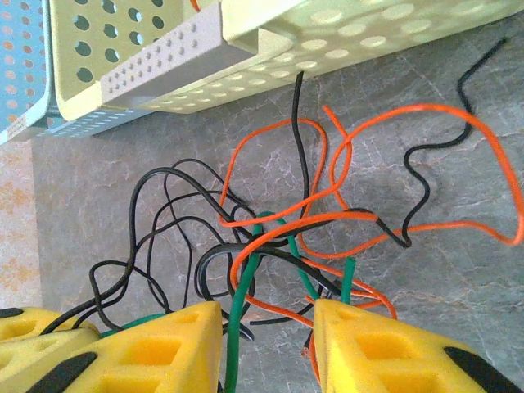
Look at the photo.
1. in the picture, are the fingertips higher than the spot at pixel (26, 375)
yes
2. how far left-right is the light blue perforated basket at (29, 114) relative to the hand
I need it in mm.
left by 158 millimetres
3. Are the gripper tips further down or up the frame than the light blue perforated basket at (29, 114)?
down
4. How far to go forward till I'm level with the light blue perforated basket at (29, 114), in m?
0.146 metres
